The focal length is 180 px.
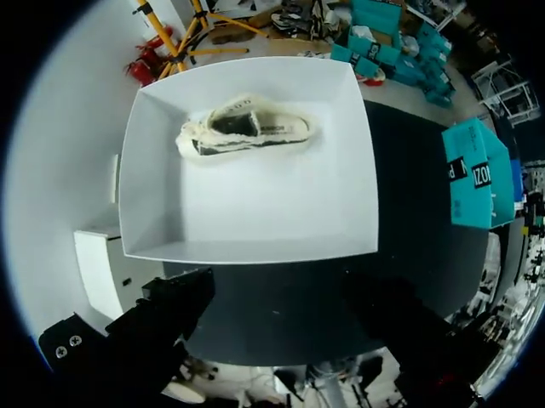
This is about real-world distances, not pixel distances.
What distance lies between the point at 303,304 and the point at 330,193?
0.793 ft

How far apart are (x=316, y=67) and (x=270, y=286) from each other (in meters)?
0.409

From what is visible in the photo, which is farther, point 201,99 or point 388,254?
point 388,254

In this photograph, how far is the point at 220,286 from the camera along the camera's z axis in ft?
1.134

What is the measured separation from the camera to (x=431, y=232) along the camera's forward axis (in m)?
0.345

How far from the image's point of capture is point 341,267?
0.346 meters

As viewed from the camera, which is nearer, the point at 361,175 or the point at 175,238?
the point at 361,175

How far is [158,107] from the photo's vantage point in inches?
10.05

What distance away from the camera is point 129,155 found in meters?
0.212

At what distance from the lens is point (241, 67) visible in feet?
0.685

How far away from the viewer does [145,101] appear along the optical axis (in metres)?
0.216

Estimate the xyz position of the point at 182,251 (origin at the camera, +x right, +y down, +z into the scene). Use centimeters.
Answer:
(-15.5, 6.9, 26.0)

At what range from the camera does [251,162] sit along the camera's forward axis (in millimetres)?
341

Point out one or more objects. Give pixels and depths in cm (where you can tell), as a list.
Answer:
- sneaker (248, 135)
- white box (256, 221): 34.1 cm

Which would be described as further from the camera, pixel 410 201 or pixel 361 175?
pixel 410 201

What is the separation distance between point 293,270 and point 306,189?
164 millimetres

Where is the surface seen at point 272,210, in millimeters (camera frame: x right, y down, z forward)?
(-8, 3, 341)

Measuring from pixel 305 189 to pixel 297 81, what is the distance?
203mm
